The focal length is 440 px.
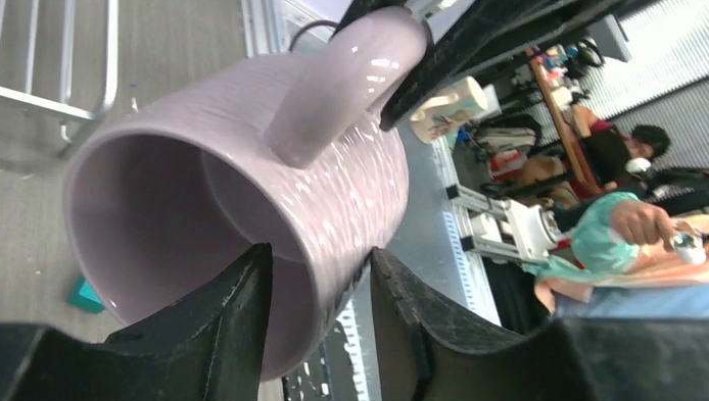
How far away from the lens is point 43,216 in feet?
1.07

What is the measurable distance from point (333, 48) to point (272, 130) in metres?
0.02

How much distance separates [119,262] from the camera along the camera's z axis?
0.14 m

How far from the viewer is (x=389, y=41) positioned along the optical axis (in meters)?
0.10

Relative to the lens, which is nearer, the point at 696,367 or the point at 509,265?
the point at 696,367

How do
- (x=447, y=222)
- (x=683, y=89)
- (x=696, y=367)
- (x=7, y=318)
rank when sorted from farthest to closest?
(x=683, y=89) > (x=447, y=222) > (x=7, y=318) > (x=696, y=367)

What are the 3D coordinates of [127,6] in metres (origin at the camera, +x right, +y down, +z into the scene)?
(-0.253, -0.216, 0.470)

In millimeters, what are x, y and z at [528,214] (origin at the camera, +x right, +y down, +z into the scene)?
(425, 35, 1108)

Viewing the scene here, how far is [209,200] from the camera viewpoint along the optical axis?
0.18m

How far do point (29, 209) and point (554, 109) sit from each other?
252.4 cm

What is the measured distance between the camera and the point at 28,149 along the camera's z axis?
335 millimetres

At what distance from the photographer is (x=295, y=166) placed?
109 millimetres

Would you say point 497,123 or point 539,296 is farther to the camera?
point 497,123

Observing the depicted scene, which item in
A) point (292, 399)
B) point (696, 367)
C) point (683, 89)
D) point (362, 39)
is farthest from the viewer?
point (683, 89)

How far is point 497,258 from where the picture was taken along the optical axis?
101.7cm

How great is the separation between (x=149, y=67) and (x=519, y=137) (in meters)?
2.85

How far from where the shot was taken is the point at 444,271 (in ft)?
2.63

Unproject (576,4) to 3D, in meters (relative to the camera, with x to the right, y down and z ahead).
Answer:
(0.068, -0.060, 0.138)

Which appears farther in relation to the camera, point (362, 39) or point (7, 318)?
point (7, 318)

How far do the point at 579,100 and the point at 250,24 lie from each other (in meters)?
2.37

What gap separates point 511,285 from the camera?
1.03 m

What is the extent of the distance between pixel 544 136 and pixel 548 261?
2092 mm

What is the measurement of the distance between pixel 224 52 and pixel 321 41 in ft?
0.83
